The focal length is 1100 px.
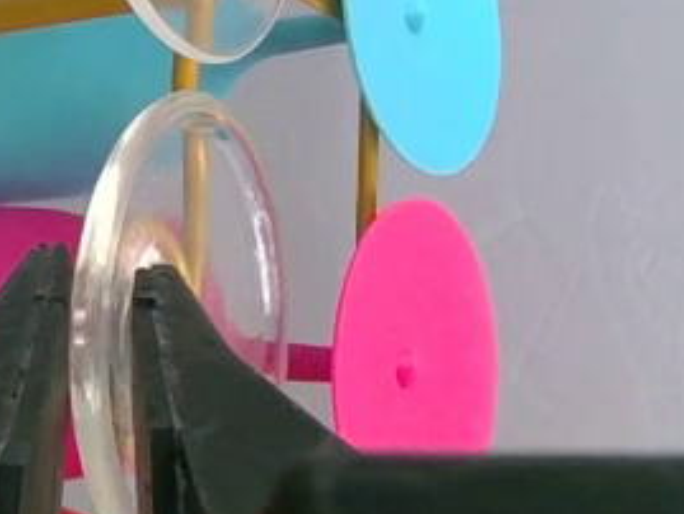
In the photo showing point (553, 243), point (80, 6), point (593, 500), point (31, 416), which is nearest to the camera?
point (593, 500)

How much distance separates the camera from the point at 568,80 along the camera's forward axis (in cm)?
49.2

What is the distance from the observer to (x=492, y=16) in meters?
0.29

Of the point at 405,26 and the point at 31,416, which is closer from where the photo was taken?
the point at 31,416

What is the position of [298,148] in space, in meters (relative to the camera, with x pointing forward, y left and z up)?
(0.545, 0.023, 0.053)

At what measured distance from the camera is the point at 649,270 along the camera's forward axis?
0.47 m

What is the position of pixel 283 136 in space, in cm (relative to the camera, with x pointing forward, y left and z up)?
(55.0, 3.0, 6.0)

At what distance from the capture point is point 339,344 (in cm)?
22.7

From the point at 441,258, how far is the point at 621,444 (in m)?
0.23

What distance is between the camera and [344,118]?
53.7 centimetres

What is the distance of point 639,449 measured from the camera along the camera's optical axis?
46.9 cm

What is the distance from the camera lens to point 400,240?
0.820ft

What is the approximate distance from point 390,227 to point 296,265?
11.72 inches

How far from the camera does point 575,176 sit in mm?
488

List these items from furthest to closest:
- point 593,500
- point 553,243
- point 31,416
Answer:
point 553,243 → point 31,416 → point 593,500

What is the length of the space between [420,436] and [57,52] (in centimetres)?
13.0

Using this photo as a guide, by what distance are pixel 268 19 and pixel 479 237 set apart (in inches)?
12.40

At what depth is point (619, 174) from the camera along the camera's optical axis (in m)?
0.48

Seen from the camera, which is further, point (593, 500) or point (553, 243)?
point (553, 243)

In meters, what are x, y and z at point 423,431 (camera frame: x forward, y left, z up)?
(0.262, -0.017, -0.039)

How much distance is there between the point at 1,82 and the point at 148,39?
0.04m

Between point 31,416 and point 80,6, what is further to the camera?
point 80,6

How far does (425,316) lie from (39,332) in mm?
163
